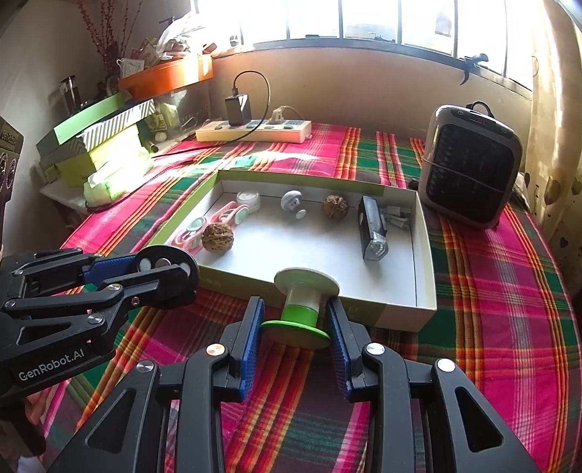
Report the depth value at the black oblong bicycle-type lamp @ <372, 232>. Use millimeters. 199
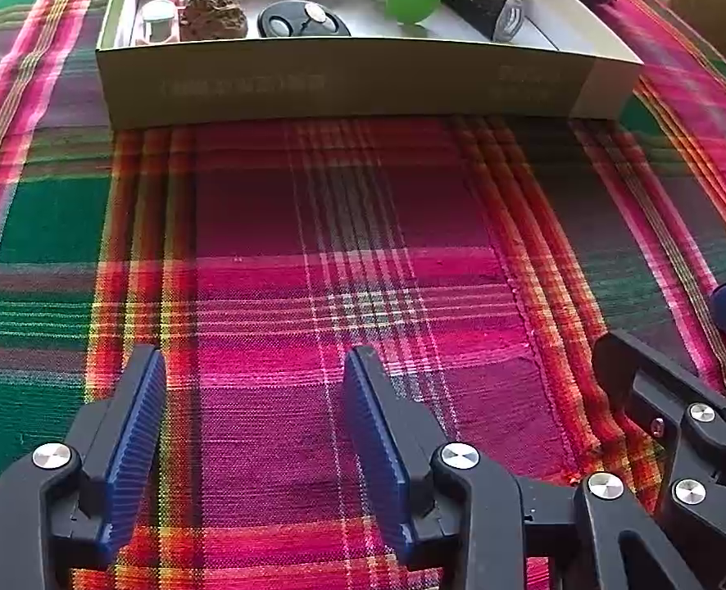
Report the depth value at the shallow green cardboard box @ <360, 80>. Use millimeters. 174
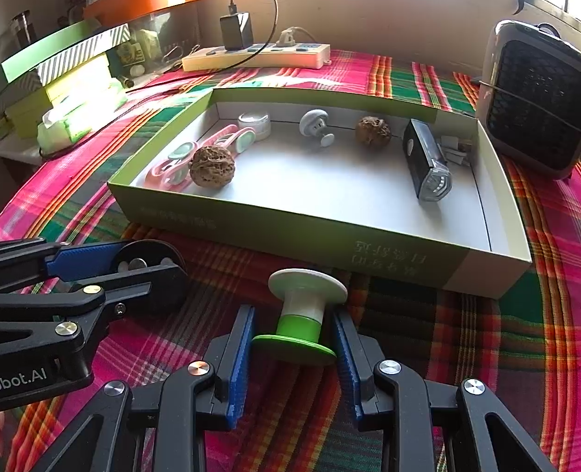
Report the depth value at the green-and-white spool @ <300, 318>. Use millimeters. 105
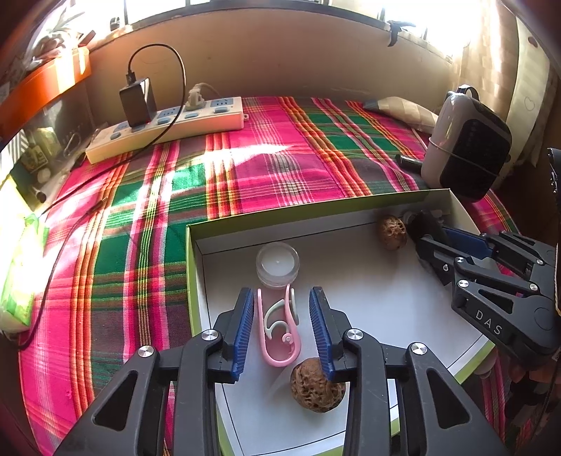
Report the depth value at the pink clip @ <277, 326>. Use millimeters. 113
